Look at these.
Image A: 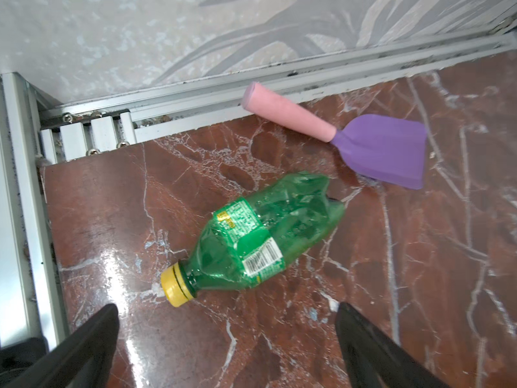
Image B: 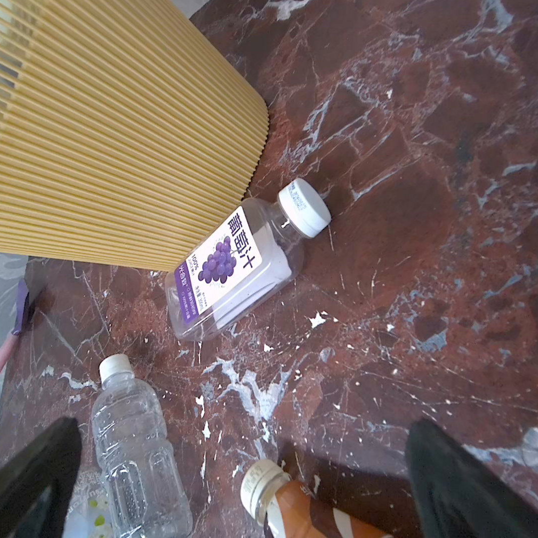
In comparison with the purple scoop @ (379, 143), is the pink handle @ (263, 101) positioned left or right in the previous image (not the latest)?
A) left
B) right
A
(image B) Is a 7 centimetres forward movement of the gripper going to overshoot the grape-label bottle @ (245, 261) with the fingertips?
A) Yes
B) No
B
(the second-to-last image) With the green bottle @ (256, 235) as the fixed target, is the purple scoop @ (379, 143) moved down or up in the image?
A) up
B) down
B
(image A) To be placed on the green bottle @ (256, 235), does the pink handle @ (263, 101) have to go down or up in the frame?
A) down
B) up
A
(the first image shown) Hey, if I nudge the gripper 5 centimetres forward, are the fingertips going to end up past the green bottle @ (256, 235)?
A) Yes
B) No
B
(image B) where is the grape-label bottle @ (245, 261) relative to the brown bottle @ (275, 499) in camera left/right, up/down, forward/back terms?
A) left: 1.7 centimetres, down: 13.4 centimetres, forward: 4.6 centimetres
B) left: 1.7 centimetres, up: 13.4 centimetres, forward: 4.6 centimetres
B
